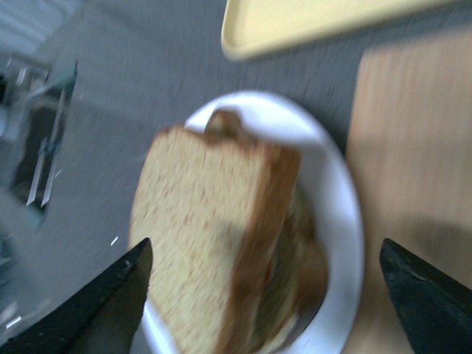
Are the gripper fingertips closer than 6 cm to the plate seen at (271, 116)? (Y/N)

N

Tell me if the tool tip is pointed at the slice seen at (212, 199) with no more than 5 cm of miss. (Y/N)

Y

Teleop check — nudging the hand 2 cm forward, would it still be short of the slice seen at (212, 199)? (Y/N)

Y

